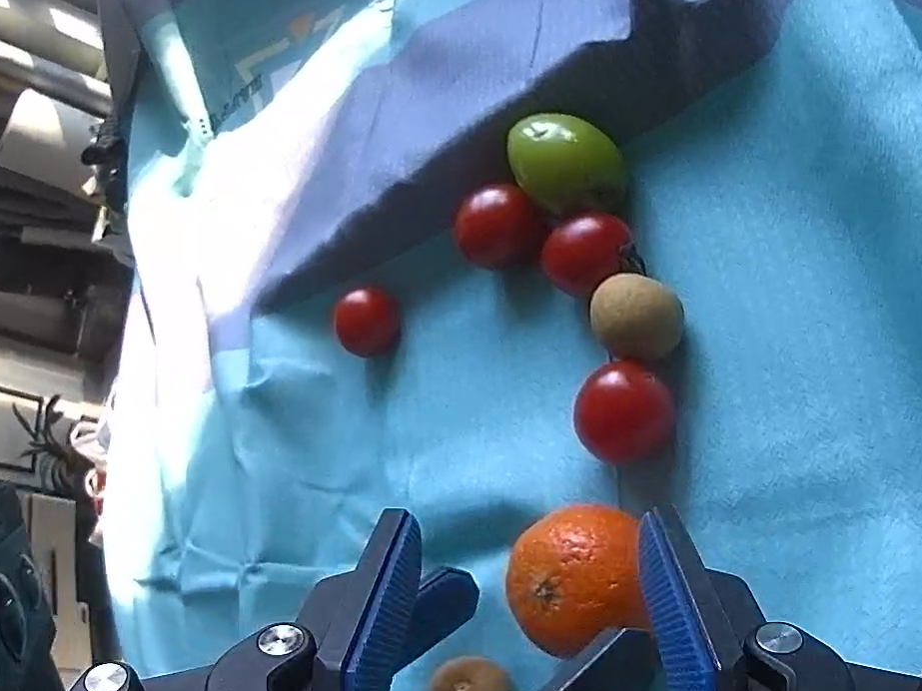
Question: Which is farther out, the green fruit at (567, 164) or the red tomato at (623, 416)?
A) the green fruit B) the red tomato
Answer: A

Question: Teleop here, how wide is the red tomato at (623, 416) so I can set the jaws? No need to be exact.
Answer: 1 inch

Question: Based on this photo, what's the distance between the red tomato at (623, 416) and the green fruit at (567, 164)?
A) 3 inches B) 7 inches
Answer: A

